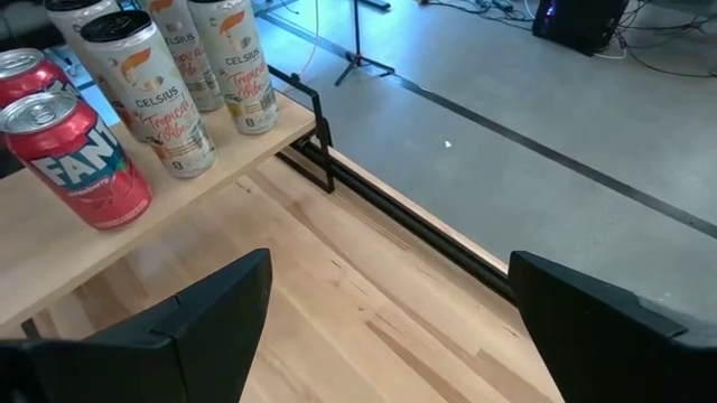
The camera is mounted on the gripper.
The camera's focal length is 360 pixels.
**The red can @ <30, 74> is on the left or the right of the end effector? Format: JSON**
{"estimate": "left"}

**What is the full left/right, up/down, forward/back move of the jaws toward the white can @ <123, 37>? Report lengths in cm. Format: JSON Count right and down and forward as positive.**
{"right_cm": -20.1, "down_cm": -7.7, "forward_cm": 21.2}

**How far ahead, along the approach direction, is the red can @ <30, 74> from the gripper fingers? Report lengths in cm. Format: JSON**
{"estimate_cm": 24.6}

